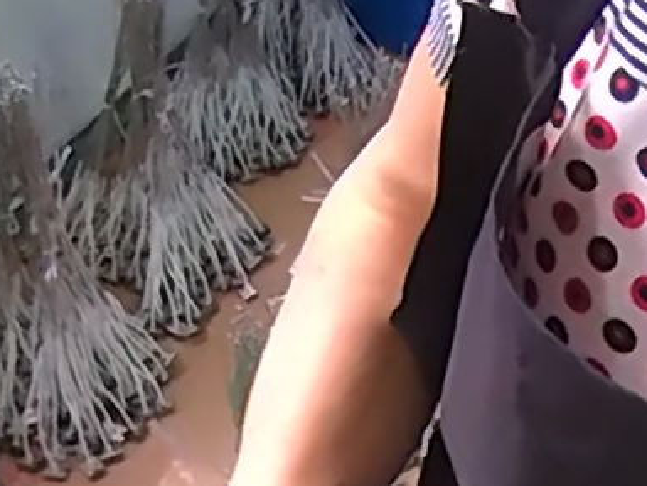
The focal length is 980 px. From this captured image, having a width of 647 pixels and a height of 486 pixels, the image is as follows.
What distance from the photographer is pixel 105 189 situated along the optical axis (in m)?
1.648

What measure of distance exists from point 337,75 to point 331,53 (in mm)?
64

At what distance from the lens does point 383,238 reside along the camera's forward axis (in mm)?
403

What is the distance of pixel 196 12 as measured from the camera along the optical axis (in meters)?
1.677

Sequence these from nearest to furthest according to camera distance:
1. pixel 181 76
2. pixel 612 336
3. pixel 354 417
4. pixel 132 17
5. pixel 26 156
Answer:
pixel 612 336, pixel 354 417, pixel 26 156, pixel 132 17, pixel 181 76

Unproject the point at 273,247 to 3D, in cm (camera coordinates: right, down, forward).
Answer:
(-9.0, 0.7, 176.5)

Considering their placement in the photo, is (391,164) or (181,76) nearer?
(391,164)

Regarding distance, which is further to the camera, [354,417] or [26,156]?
[26,156]

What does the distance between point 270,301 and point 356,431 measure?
49.57 inches

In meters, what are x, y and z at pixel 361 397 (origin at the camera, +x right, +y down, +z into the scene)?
(0.015, 0.061, 0.396)

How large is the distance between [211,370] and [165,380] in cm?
7.7

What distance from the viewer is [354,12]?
2.092m

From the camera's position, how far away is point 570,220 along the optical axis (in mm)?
262

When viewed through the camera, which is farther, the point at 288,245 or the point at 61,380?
the point at 288,245

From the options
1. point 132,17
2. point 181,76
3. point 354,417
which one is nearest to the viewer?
point 354,417

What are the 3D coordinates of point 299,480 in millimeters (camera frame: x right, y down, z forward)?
(-10, 90, 384)

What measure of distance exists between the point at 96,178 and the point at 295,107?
0.487 m

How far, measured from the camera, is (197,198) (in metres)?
1.672

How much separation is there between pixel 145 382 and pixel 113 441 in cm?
11.1

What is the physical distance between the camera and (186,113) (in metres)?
1.747

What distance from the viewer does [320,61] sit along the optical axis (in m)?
1.939

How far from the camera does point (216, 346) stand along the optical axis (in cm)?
161.6

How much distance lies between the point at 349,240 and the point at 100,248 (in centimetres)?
135.2
